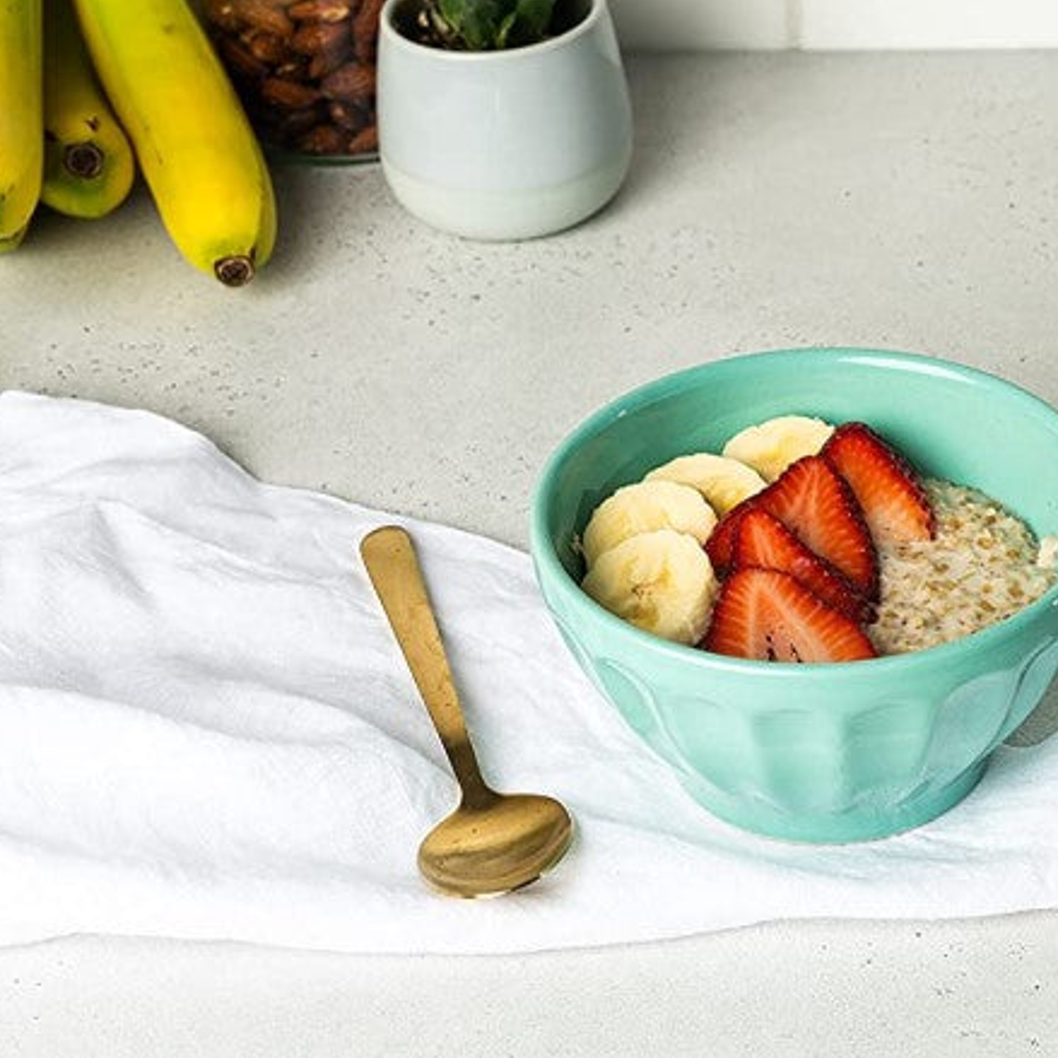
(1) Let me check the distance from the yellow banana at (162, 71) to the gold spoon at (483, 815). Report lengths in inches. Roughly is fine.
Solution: 13 inches.
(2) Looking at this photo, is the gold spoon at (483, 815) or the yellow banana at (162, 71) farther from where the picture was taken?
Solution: The yellow banana.
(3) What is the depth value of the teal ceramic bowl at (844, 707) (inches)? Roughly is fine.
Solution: 39 inches.
